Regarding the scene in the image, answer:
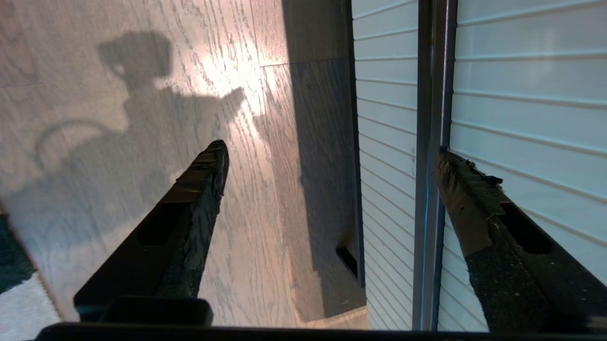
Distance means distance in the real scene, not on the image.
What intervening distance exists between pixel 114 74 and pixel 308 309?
501mm

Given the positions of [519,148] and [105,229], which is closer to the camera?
[519,148]

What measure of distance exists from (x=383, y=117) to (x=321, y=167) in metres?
0.209

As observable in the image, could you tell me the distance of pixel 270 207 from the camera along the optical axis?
1.628 ft

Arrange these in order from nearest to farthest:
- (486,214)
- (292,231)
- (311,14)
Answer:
(486,214) → (311,14) → (292,231)

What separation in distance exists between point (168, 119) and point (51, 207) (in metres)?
0.189

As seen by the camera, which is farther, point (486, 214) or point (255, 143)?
point (255, 143)

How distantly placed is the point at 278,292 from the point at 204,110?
0.344m

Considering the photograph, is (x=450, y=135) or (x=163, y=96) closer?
(x=450, y=135)

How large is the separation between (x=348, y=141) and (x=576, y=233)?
1.192 feet

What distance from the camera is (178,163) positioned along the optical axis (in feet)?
1.410

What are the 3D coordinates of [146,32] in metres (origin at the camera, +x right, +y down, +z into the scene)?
(-0.193, -0.170, 0.371)

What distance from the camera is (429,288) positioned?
0.269 meters

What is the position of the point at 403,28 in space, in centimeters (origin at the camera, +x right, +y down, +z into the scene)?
(7.9, -11.5, 24.4)

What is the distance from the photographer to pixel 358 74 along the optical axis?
0.344 m

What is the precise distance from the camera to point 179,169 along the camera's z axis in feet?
1.418

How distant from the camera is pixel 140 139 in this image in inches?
15.96

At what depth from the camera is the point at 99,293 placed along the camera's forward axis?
0.204ft

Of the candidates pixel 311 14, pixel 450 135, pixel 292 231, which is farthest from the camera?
pixel 292 231

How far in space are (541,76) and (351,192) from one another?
1.289 ft

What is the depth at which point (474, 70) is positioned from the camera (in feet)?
0.625

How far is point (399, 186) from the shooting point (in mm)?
304

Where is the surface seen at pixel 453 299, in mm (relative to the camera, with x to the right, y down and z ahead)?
(126, 109, 257)
